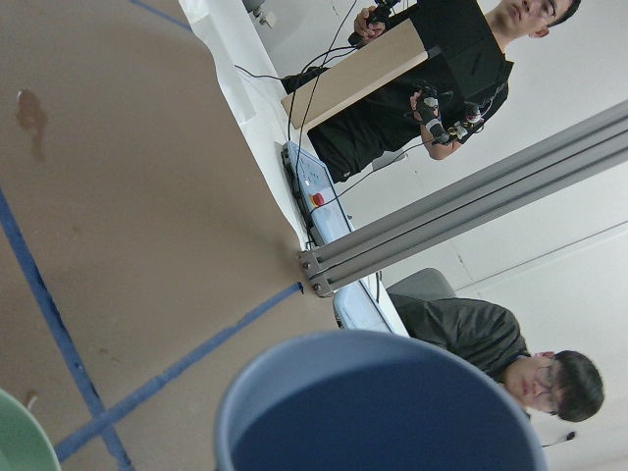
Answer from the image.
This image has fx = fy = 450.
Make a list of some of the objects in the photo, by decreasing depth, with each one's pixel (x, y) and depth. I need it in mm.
- gray chair: [388, 158]; 1797 mm
- gray chair: [427, 284]; 1585 mm
- wooden board: [400, 48]; 1148 mm
- aluminum extrusion beam: [598, 143]; 495 mm
- green bowl: [25, 445]; 197 mm

